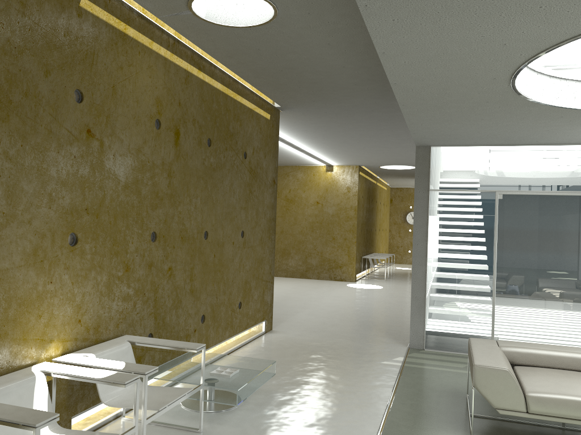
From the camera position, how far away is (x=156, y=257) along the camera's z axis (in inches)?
177

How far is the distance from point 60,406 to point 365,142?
26.2ft

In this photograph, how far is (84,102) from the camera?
140 inches

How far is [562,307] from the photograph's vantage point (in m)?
6.13

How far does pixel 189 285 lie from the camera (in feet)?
16.7

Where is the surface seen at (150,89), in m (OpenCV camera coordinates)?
(-1.20, -1.11, 4.33)

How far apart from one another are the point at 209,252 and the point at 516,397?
3246 mm

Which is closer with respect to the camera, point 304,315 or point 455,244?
point 455,244

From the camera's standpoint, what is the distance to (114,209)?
12.8 feet

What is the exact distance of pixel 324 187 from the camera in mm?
14450

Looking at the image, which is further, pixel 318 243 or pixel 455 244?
pixel 318 243

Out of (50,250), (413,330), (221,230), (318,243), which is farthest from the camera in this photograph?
(318,243)

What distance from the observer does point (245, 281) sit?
21.3 ft

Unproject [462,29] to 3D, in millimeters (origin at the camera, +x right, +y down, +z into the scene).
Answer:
(934, -1023, 2728)

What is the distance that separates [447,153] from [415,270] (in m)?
1.61

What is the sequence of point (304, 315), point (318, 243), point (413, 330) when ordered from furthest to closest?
point (318, 243) > point (304, 315) > point (413, 330)

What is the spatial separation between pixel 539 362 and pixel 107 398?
3.56 metres

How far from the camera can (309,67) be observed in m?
5.41

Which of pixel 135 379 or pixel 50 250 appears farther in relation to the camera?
pixel 50 250

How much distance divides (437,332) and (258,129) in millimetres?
3576

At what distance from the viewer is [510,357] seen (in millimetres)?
4471

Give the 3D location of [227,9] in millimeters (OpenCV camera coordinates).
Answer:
(-538, -1783, 4314)

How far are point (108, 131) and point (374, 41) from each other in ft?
6.89
